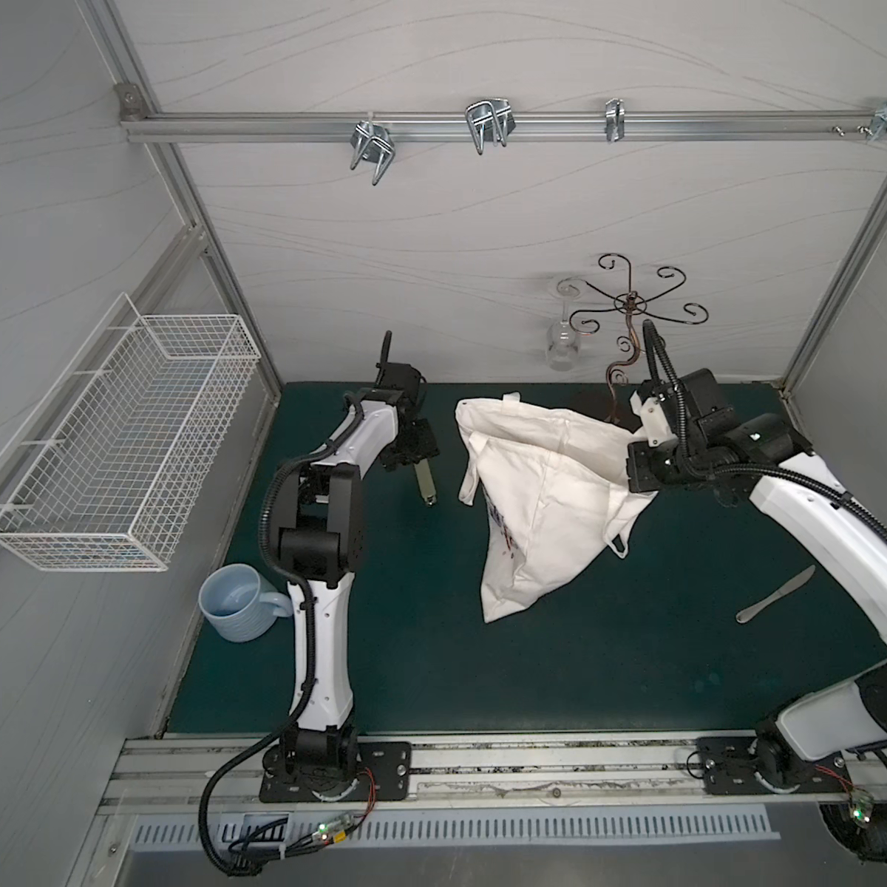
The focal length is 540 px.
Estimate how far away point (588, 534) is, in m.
0.79
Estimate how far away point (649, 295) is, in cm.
93.3
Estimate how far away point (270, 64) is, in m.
0.78
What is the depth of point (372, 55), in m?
0.78
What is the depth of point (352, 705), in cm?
69.1
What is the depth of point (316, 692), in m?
0.63
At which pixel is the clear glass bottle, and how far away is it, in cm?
(563, 352), 102.7 cm
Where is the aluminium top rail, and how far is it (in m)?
(134, 127), 0.790 m
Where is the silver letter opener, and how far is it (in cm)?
(741, 616), 89.8 cm
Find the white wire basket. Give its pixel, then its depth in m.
(102, 475), 0.690 m
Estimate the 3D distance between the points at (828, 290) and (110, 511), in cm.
125.6
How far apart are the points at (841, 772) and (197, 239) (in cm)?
130.8
